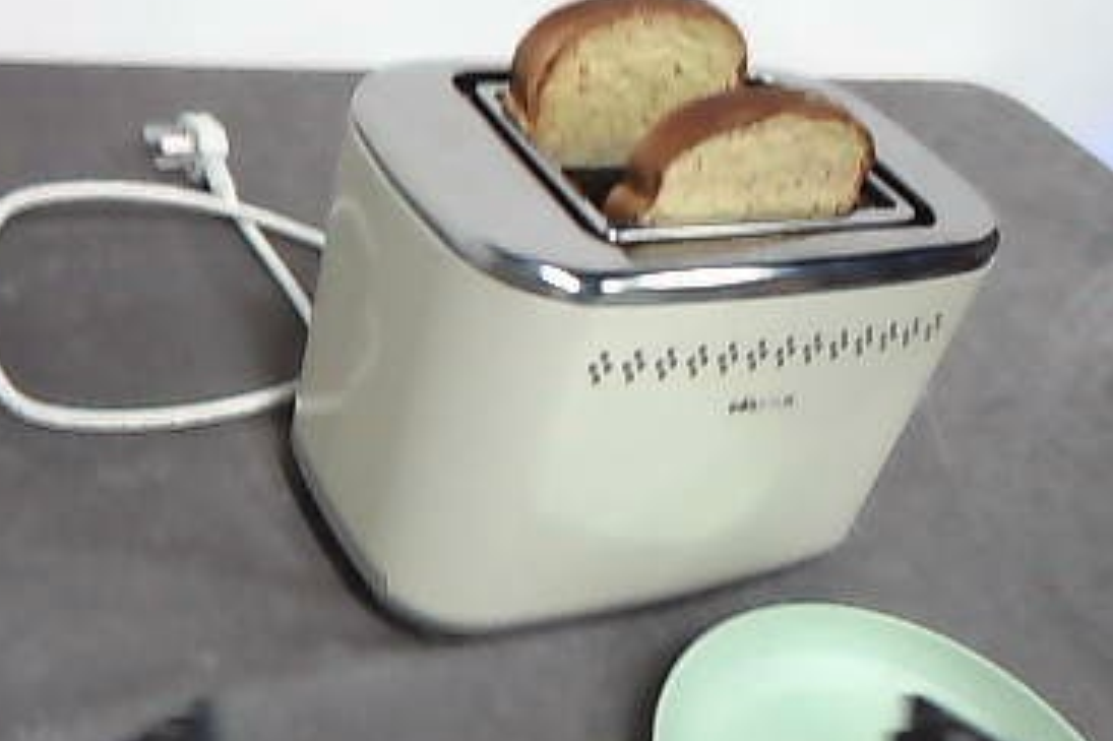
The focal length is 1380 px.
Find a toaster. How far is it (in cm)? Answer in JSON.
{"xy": [568, 416], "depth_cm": 46.4}
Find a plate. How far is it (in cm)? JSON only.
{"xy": [785, 708], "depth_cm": 55.5}
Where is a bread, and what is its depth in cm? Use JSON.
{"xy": [608, 65], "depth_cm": 50.9}
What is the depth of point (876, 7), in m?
1.142
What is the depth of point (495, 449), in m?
0.473
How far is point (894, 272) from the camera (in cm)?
49.7
